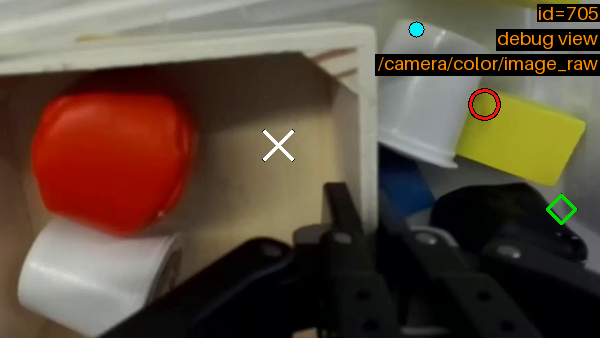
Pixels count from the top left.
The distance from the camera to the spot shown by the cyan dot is 18.4 cm.
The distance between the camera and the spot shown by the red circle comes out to 21.3 cm.
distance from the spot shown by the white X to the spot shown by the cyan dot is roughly 6.6 cm
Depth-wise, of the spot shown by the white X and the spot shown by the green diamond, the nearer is the spot shown by the white X.
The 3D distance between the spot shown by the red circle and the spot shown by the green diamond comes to 7.4 cm.
